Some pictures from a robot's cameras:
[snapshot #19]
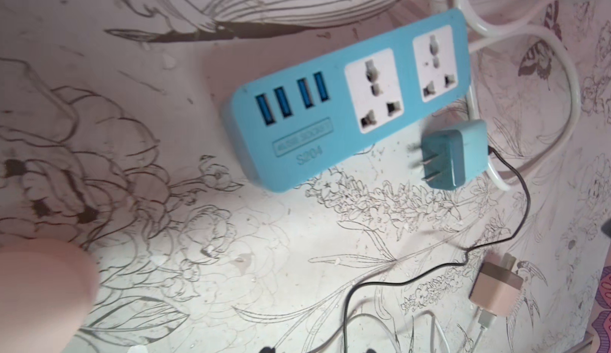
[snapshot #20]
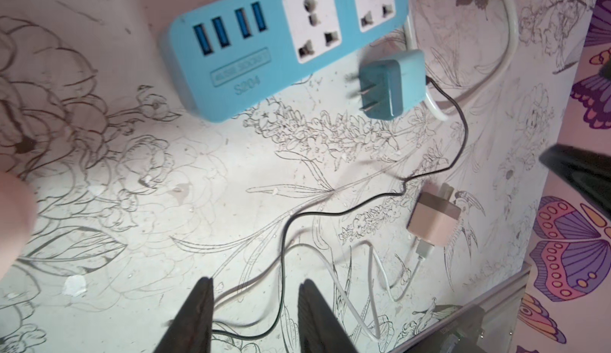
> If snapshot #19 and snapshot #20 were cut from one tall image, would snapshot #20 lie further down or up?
down
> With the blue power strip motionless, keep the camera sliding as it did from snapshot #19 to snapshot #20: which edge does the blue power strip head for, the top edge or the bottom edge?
the top edge
